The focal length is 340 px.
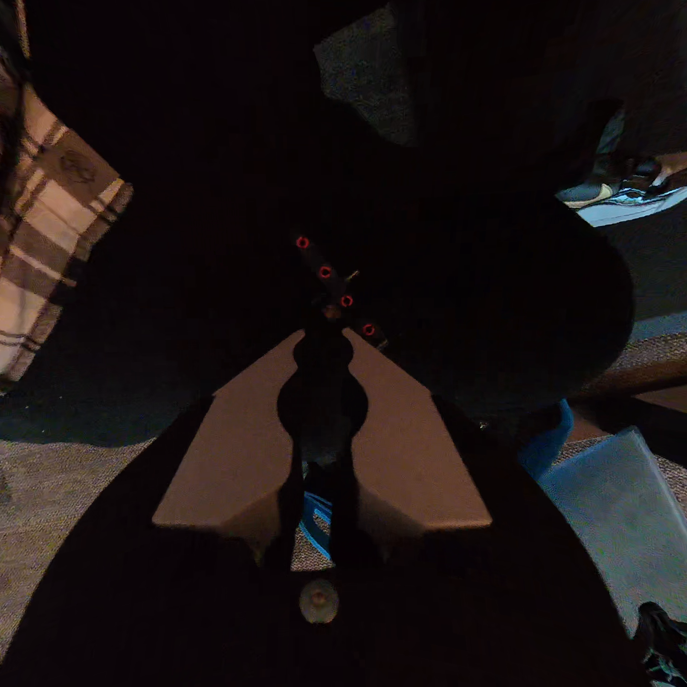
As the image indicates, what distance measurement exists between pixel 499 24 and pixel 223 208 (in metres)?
0.288

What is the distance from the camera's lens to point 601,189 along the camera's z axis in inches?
24.27

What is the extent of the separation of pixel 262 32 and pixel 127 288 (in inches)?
4.64

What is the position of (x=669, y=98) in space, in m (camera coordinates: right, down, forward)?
(0.562, -0.420, 0.658)

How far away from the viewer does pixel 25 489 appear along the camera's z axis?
0.823 metres

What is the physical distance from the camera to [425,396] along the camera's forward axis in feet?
0.313

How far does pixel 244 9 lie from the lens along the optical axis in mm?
137

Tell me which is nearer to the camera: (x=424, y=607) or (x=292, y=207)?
(x=424, y=607)

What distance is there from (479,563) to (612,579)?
631mm

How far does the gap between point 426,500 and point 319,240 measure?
11.8cm

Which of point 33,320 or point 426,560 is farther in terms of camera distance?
point 33,320

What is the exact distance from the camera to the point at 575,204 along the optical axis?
1.967 feet

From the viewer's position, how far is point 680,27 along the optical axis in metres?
0.647

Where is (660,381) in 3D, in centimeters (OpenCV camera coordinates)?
(65.3, 8.4, 74.7)

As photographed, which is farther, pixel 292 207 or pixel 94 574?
pixel 292 207

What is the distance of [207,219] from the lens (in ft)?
0.491

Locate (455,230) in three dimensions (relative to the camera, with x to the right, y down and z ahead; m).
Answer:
(0.049, -0.049, 0.158)

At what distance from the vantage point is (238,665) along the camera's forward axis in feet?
0.131

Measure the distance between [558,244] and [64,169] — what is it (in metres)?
0.207

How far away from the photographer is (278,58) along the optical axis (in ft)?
0.476

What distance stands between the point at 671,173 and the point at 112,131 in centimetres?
82.6
